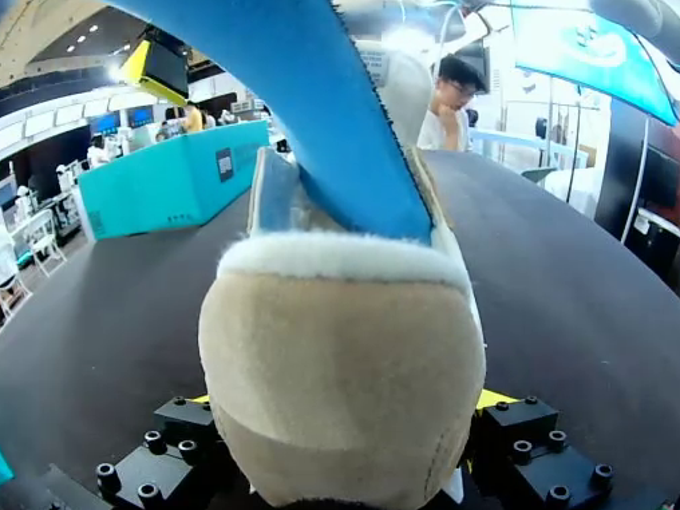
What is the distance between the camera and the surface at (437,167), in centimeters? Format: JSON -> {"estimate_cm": 63.4}
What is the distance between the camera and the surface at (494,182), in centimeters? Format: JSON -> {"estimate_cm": 52.5}
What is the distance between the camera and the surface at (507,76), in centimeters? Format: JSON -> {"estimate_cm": 337.3}
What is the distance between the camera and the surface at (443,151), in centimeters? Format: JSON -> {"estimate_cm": 87.0}
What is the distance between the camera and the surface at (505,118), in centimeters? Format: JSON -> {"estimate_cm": 360.9}
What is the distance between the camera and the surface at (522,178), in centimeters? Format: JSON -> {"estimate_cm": 57.9}
